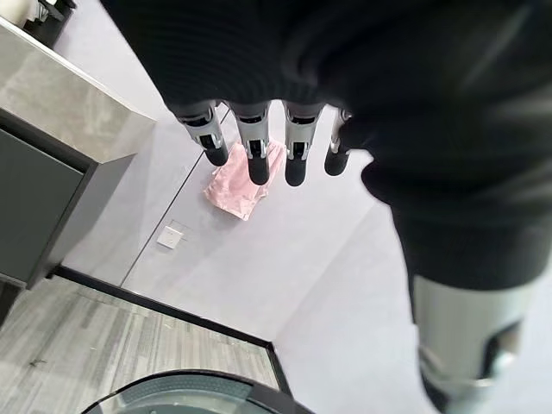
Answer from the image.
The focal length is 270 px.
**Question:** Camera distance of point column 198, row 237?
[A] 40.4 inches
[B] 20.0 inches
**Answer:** [A] 40.4 inches

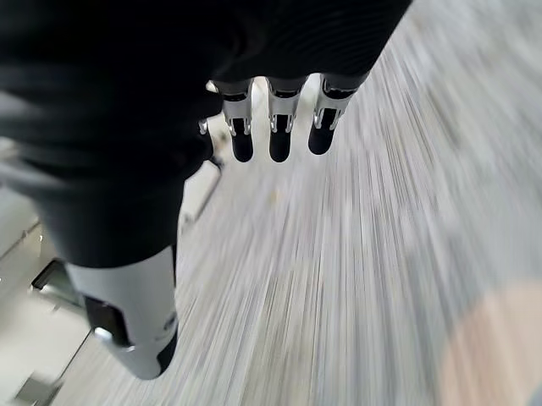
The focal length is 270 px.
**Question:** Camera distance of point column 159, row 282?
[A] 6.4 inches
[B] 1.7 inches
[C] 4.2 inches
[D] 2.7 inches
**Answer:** [D] 2.7 inches

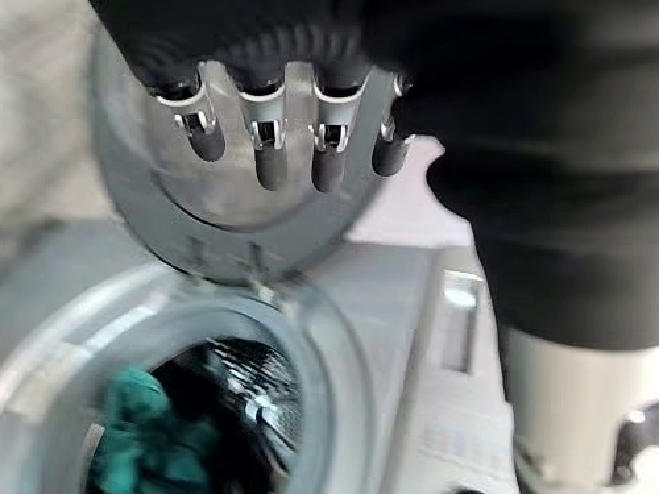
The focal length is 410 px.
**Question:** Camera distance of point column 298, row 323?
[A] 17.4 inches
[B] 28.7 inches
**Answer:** [A] 17.4 inches

